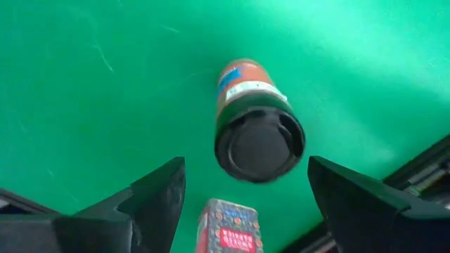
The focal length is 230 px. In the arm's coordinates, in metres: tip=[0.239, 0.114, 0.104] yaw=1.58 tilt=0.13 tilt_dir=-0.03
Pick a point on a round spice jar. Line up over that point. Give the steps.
Round spice jar: at (259, 133)
Going straight down, the gripper lands at: (249, 166)
Error right in the image ≈ 0.004 m
Error up in the image ≈ 0.017 m
Image right, in the arm's axes = (cos(yaw), sin(yaw)) = (cos(1.58), sin(1.58)) = (-0.009, 1.000)
Image up, in the arm's axes = (-sin(yaw), cos(yaw)) = (-1.000, -0.009)
Move = error right × image right + error up × image up = 0.004 × (-0.009, 1.000) + 0.017 × (-1.000, -0.009) = (-0.017, 0.004) m
New position = tip + move = (0.239, 0.114) + (-0.017, 0.004) = (0.222, 0.118) m
Length of the move = √((-0.017)² + 0.004²) = 0.017 m
Lined up already (within 0.02 m)? 0.017 < 0.02, so yes
